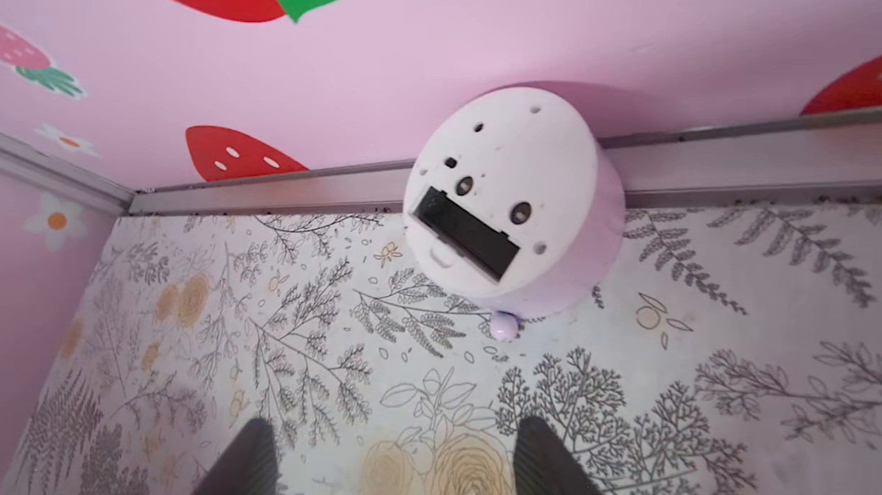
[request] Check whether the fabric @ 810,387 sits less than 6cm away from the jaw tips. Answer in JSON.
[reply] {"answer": false}
